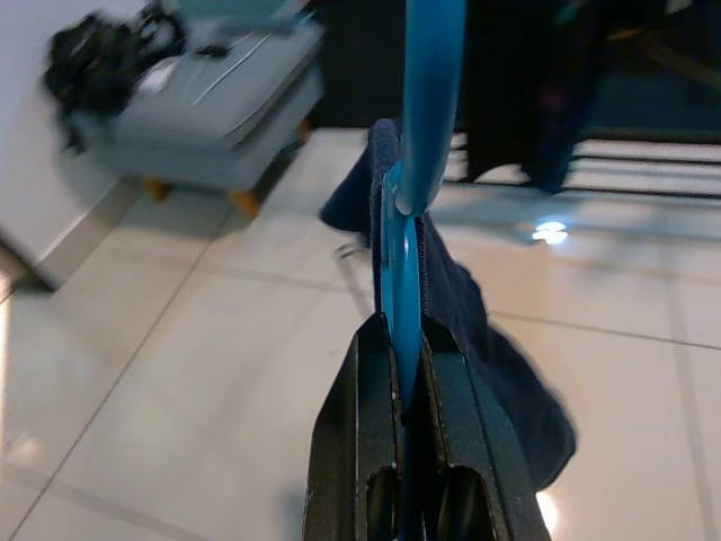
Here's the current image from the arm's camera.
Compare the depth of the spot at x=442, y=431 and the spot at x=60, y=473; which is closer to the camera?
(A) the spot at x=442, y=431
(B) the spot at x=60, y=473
A
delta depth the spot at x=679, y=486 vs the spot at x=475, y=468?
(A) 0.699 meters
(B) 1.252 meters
A
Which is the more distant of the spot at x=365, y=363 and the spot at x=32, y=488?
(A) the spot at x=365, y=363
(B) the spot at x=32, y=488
B
